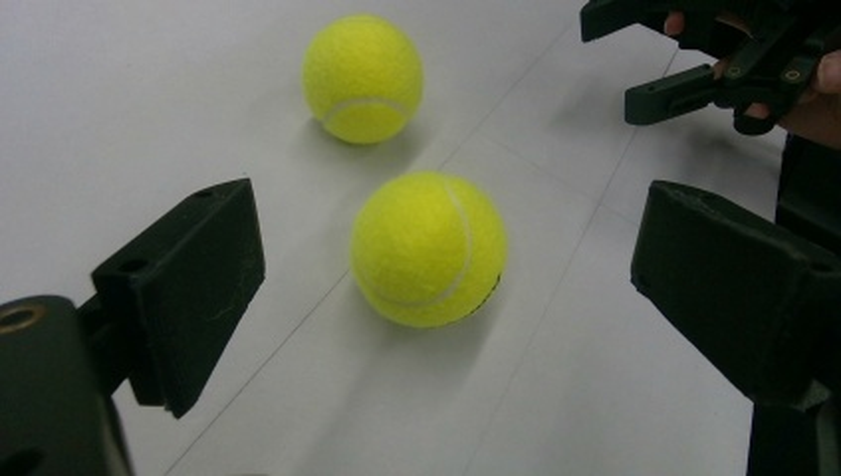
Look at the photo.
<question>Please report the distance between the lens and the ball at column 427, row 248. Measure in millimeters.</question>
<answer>Its depth is about 156 mm.</answer>
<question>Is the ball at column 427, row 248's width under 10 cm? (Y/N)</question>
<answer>Y</answer>
